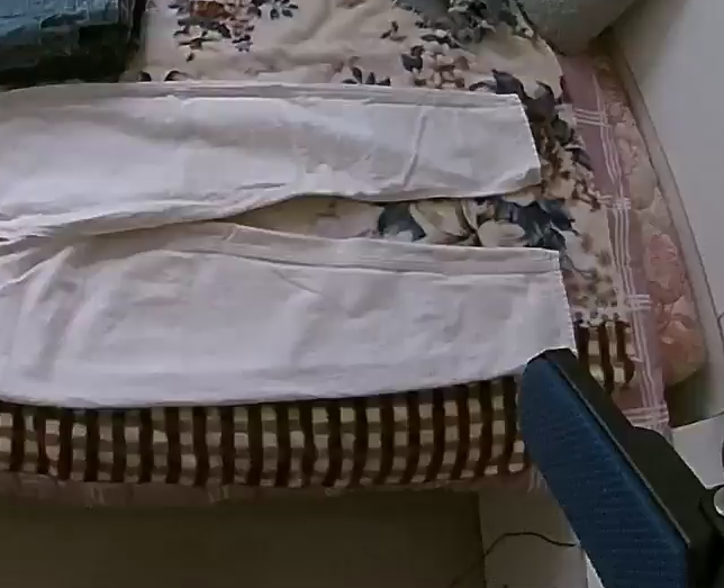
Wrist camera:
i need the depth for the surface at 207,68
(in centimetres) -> 87.2cm
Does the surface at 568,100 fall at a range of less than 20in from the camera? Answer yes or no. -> no
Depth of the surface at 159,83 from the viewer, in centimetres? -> 84.2cm
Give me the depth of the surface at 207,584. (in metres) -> 1.058m
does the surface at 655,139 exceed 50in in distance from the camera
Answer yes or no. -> no
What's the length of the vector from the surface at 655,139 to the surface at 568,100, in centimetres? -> 15.3cm
